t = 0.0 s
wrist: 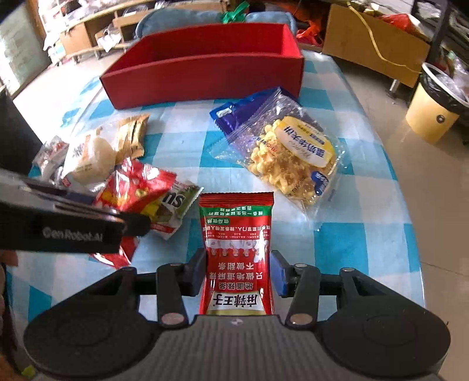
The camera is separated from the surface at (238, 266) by 5.4 in.
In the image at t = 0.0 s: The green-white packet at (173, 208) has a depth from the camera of 6.8 in.
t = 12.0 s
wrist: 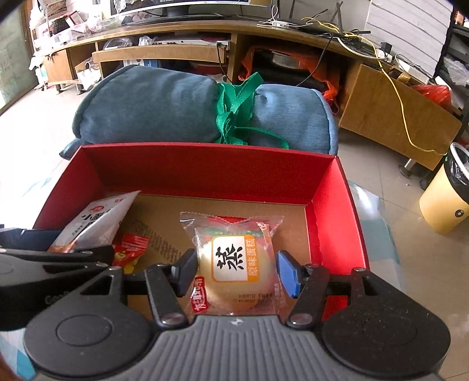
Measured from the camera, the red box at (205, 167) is 8.3 in away.
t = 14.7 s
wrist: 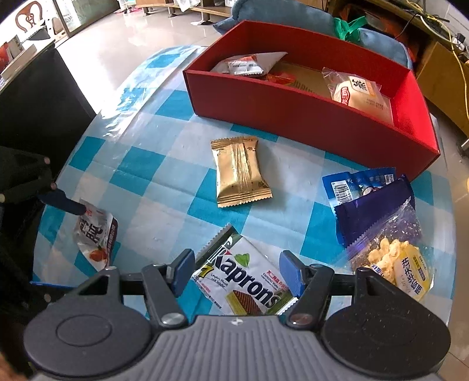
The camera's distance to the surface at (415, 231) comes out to 5.5 in.
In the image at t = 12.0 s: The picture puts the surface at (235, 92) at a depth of 10.9 in.
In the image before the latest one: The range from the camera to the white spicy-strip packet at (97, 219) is 6.8 in.
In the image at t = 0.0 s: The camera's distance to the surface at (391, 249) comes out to 6.8 in.
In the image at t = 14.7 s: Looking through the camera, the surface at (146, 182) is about 8.7 in away.
